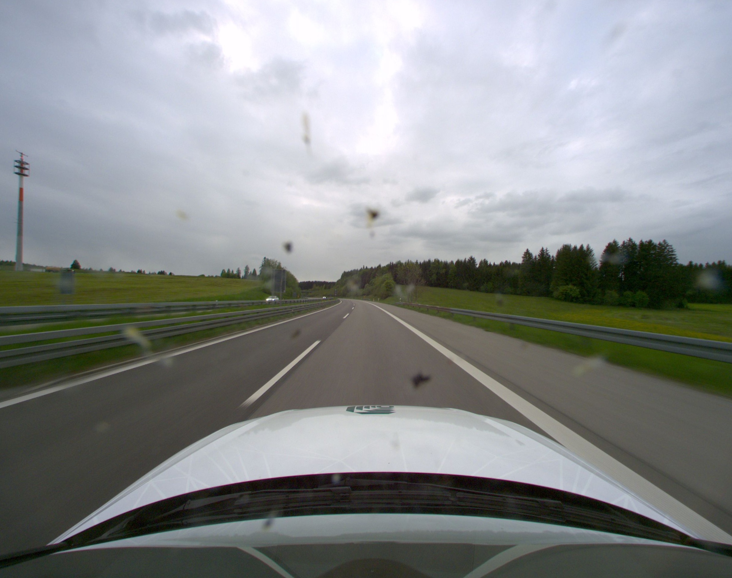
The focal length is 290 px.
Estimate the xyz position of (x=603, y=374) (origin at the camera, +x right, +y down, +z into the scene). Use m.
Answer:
(4.47, 1.59, 5.46)

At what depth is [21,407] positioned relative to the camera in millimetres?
4356

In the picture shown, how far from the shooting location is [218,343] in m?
10.3

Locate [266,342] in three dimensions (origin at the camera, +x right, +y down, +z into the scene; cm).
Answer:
(-355, 189, 1040)

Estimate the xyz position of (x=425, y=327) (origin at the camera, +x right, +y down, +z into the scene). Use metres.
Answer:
(2.88, 1.86, 13.98)

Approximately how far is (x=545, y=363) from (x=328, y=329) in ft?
32.1

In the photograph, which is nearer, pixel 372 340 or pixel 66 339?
pixel 66 339

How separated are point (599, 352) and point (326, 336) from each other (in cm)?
849

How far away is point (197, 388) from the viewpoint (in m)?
5.06

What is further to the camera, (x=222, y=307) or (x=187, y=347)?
(x=222, y=307)

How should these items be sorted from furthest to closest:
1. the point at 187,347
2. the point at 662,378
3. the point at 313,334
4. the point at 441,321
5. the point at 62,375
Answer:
1. the point at 441,321
2. the point at 313,334
3. the point at 187,347
4. the point at 62,375
5. the point at 662,378

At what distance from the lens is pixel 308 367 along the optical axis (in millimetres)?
6412

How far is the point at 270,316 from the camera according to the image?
1901 centimetres

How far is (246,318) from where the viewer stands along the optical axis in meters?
15.5

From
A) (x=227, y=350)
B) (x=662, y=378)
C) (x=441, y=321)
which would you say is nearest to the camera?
(x=662, y=378)

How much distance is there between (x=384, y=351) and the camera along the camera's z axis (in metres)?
8.10

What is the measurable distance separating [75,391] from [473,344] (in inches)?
366

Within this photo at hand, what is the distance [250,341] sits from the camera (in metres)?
10.7

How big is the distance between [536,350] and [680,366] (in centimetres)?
284

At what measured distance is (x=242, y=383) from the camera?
17.3 feet

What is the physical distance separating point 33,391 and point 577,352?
11522 mm

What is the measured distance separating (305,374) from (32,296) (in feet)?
205
